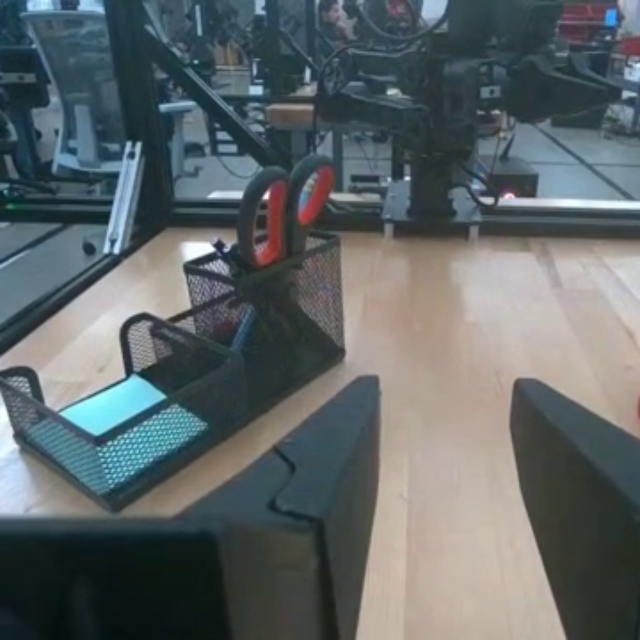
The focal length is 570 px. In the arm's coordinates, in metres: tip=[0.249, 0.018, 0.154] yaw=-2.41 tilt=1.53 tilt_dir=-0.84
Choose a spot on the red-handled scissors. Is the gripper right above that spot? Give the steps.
Red-handled scissors: pixel (296, 194)
Spot straight below the gripper: below the picture
Offset right in the picture ≈ -0.070 m
Offset up in the picture ≈ 0.259 m
Picture right, in the arm's axes = (cos(yaw), sin(yaw)) = (cos(-2.41), sin(-2.41)) = (-0.744, -0.668)
Picture up, in the arm's axes = (-sin(yaw), cos(yaw)) = (0.668, -0.744)
Move = offset right · picture right + offset up · picture up = -0.070 · (-0.744, -0.668) + 0.259 · (0.668, -0.744) = (0.225, -0.146) m
Target = tip + move = (0.249, 0.018) + (0.225, -0.146) = (0.474, -0.128) m
Length of the move = √(0.225² + (-0.146)²) = 0.268 m
Lined up (within 0.02 m)? 0.268 ≥ 0.02, so no
